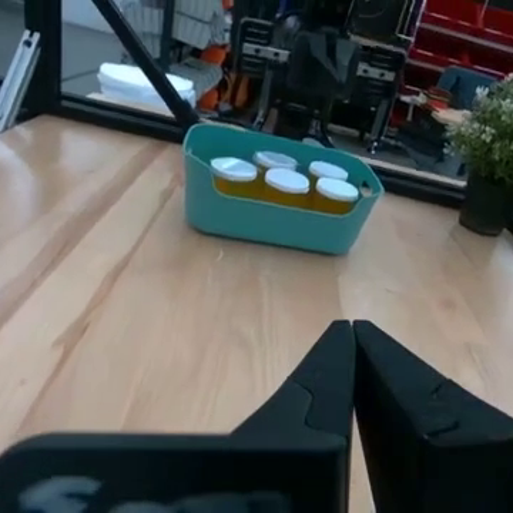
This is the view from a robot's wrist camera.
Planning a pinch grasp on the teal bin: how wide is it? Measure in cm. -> 18 centimeters
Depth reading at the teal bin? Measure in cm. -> 45 centimeters
